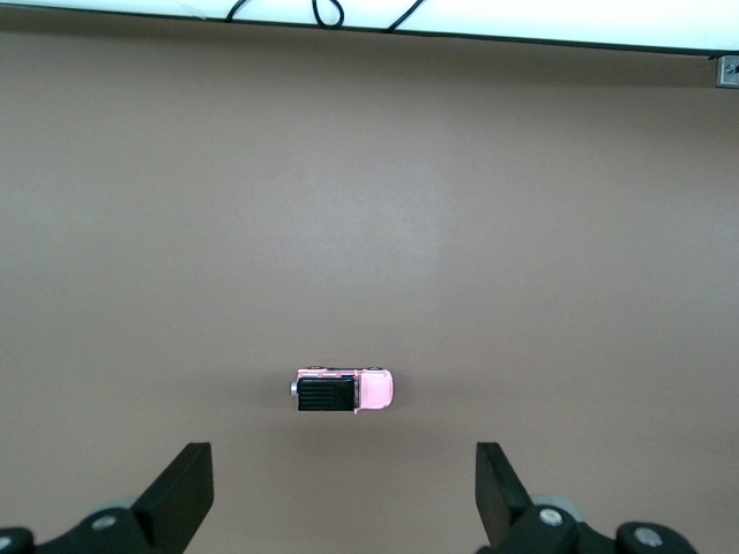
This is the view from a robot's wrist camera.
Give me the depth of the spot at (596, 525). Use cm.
61.7 centimetres
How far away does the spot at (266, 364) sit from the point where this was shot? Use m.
0.609 metres
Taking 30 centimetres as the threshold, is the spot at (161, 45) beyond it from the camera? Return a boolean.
True
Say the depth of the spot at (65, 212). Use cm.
60.1 centimetres
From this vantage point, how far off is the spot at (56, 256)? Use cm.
60.0 centimetres
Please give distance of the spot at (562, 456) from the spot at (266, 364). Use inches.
16.9 inches
